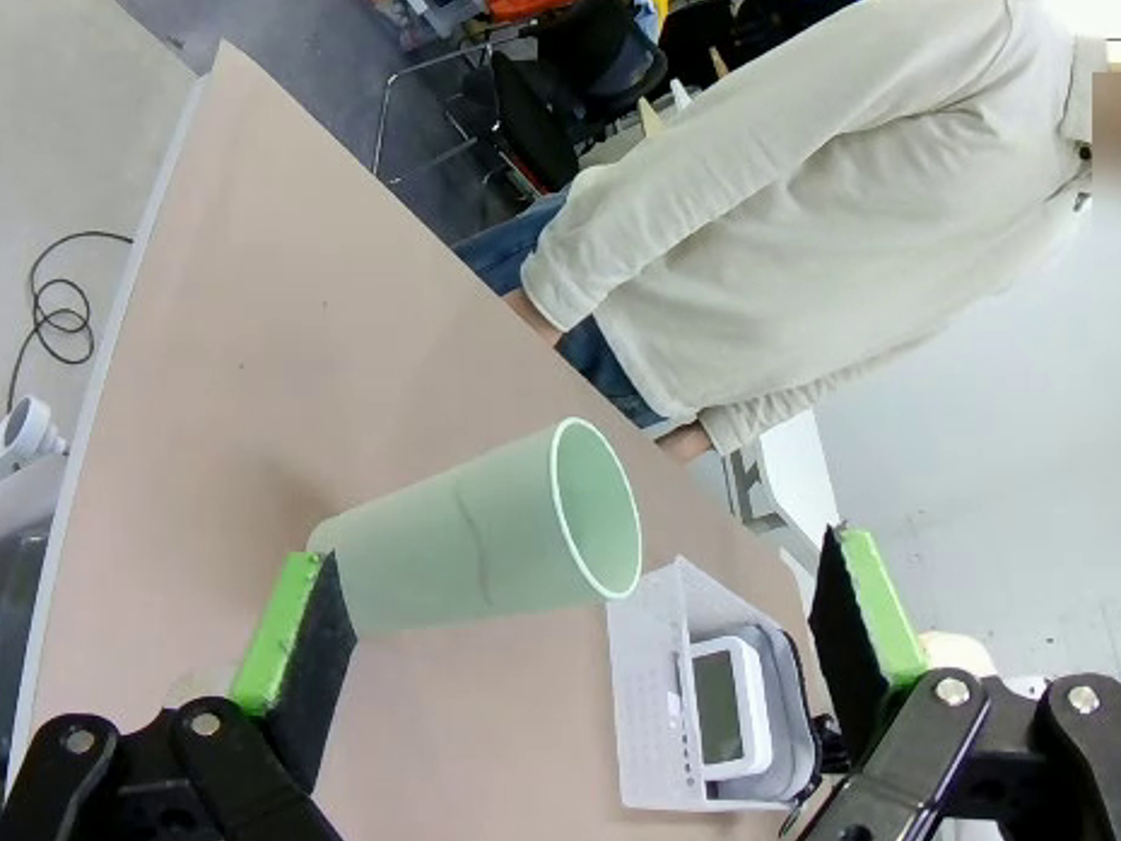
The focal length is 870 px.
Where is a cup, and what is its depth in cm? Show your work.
Position in the image: (466, 543)
Edges: (450, 469), (511, 613)
Size in pixels = √((511 - 450)² + (613 - 469)²) = 156 px
Actual size ≈ 7.5 cm
Distance from the camera = focal length × actual size / size in pixels = 870 × 7.5 / 156 = 41.8 cm
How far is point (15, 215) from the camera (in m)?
1.288
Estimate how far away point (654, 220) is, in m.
0.792
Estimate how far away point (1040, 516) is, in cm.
333.8
